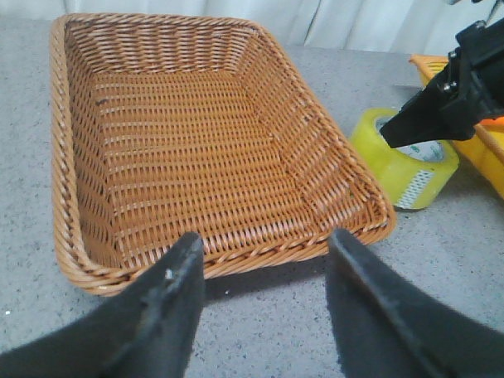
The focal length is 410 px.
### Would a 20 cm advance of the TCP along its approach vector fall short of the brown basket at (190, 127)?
yes

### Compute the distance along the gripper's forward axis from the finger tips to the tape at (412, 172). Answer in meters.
around 0.248 m

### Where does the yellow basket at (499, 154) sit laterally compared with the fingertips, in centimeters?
25.4 cm to the right

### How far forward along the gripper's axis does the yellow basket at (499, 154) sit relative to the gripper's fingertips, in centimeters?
around 31.3 cm

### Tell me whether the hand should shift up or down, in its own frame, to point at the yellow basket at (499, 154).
down

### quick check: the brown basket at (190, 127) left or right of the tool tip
left

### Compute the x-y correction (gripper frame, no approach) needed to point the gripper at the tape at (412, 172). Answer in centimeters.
13.8 cm to the right / 6.8 cm down

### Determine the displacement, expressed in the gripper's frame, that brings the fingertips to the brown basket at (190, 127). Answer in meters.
0.072 m to the left / 0.041 m down / 0.308 m forward

